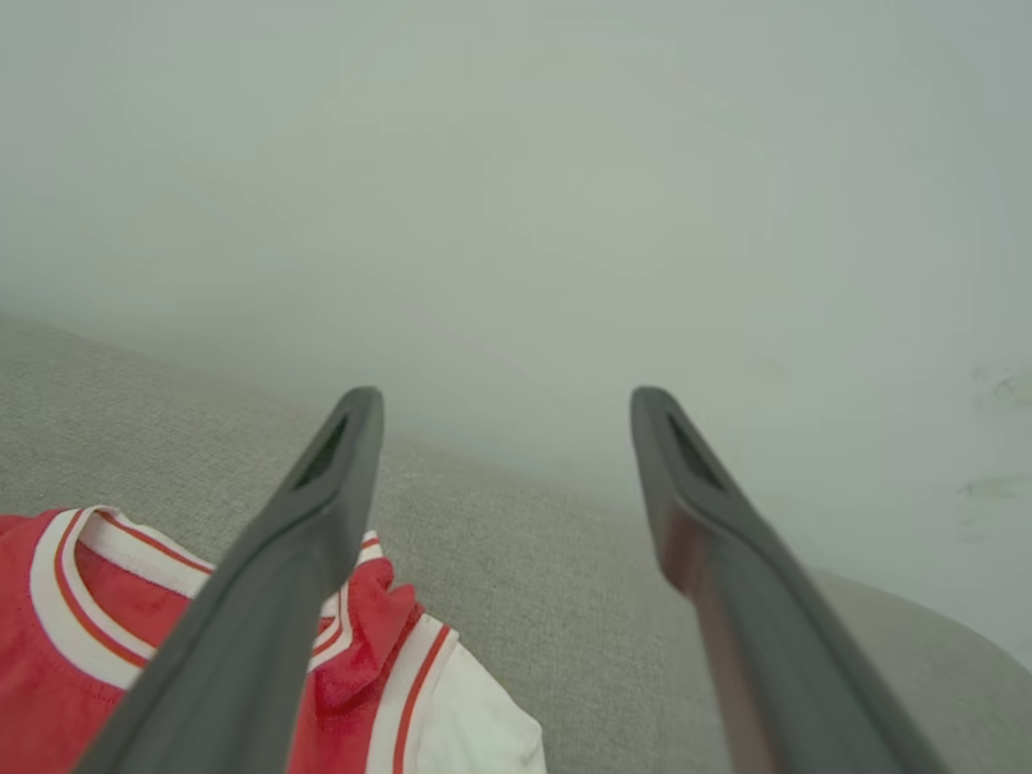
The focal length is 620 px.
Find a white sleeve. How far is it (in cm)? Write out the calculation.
Pixel: (482, 768)
Opposite edges: (419, 740), (540, 740)
Span in the image = 540 - 419 = 121 px
Real span ≈ 4.7 cm
Distance from the camera = focal length * real span / span in the image = 620 * 4.7 / 121 = 24.1 cm
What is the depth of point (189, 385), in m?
0.439
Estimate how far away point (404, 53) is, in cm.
50.7
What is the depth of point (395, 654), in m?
0.256
